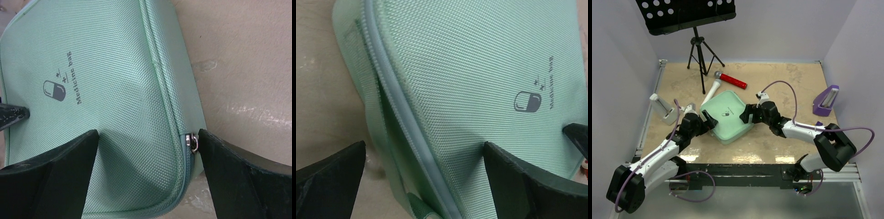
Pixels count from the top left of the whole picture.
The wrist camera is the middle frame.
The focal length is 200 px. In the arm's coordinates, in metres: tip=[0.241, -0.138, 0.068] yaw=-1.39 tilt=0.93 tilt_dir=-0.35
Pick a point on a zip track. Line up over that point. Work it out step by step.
Zip track: pixel (395, 95)
Where the gripper would land: (423, 146)
Error right in the image ≈ -0.032 m
Error up in the image ≈ 0.036 m
Image right, in the arm's axes = (cos(yaw), sin(yaw)) = (cos(-1.39), sin(-1.39)) = (0.180, -0.984)
Image up, in the arm's axes = (-sin(yaw), cos(yaw)) = (0.984, 0.180)
Move = error right * image right + error up * image up = -0.032 * (0.180, -0.984) + 0.036 * (0.984, 0.180) = (0.030, 0.038) m
Goal = tip + move = (0.241, -0.138) + (0.030, 0.038) = (0.271, -0.100) m
Distance to move = sqrt(0.030^2 + 0.038^2) = 0.048 m
Already lined up (within 0.02 m)? 0.048 >= 0.02, so no
